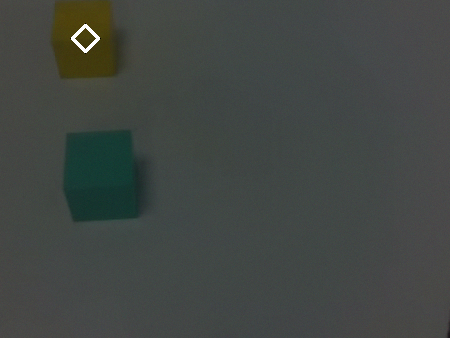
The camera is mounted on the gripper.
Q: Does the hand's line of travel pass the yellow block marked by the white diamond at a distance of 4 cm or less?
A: no
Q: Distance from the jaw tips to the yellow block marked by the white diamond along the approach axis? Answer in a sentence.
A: Looking down the gripper's axis, the fingertips are behind the yellow block marked by the white diamond by 34.3 cm.
